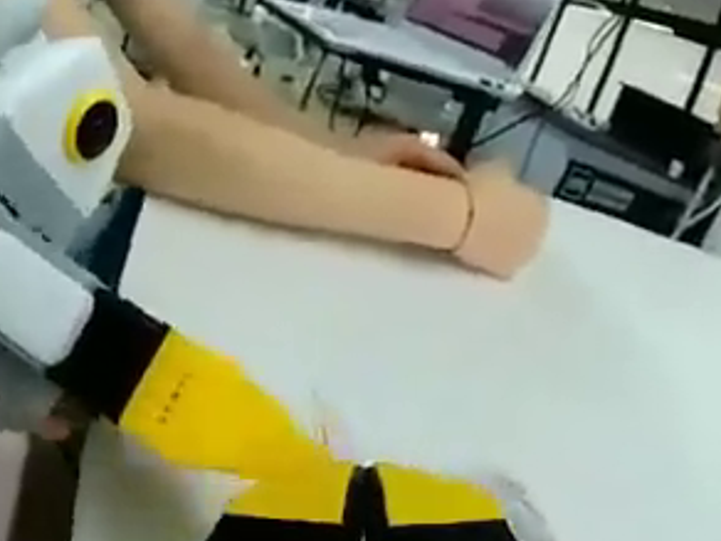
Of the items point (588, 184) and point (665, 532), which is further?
point (588, 184)

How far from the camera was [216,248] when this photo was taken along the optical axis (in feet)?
1.000

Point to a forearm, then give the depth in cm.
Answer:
[319, 166], 33.3 cm

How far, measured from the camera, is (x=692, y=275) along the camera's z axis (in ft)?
2.310

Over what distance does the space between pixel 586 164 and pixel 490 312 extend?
2.087 metres

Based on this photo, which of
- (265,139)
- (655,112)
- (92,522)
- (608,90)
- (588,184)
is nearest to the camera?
(92,522)

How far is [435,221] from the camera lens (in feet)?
1.170

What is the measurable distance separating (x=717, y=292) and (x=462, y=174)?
1.867ft

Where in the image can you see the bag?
(522, 520)

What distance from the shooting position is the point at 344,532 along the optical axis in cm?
8.2

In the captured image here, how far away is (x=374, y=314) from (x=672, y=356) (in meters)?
0.296

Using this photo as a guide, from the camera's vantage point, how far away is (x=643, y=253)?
0.695 meters

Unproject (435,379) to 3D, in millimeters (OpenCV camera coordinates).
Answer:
(40, 58, 273)

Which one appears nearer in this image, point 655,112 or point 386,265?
point 386,265

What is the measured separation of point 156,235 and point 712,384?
0.466 metres

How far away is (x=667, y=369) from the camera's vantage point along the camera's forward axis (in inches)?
14.99

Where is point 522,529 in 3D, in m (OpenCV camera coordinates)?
(0.069, 0.112, 0.197)

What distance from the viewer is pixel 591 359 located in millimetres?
352

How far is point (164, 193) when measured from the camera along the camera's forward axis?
32.8 centimetres
